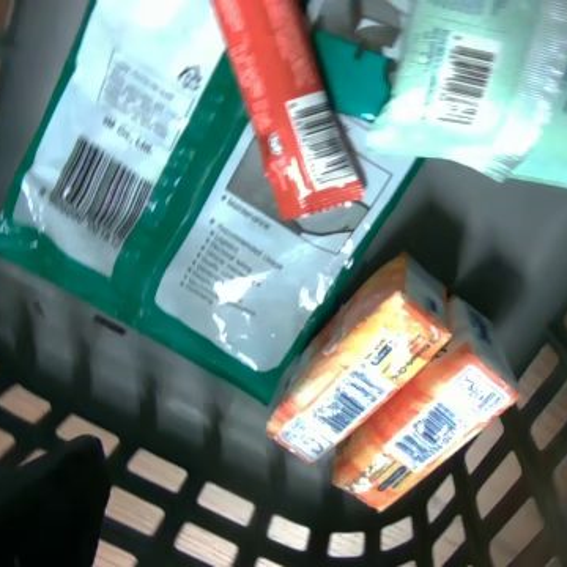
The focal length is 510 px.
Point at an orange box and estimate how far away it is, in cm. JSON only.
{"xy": [444, 407], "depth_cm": 17.9}
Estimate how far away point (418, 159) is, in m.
0.194
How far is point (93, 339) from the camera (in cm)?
24.7
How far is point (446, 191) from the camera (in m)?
0.200
